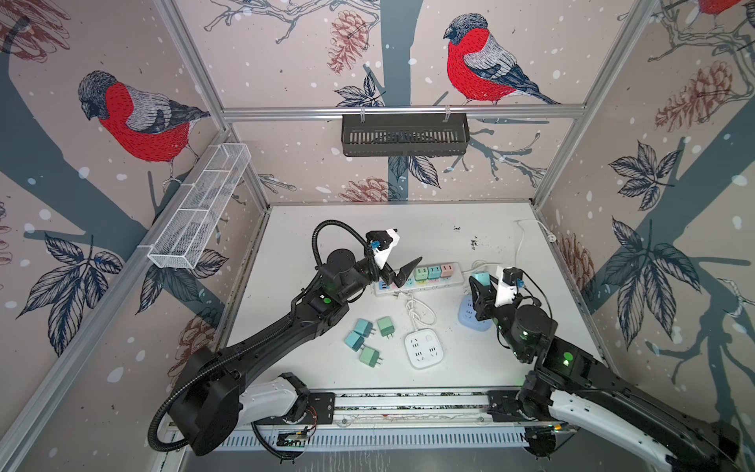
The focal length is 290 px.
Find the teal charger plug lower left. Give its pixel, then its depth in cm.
(355, 341), 84.1 cm
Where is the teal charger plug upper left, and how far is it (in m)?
(364, 327), 0.871 m
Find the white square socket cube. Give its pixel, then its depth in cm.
(424, 347), 82.4 cm
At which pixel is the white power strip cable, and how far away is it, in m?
(552, 238), 1.144 m
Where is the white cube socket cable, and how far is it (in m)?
(419, 311), 0.924 m
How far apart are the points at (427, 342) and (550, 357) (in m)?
0.355
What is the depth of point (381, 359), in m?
0.824
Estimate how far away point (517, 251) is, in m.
1.050
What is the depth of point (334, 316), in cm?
57.9
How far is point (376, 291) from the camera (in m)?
0.938
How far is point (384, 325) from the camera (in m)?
0.877
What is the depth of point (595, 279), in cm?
92.8
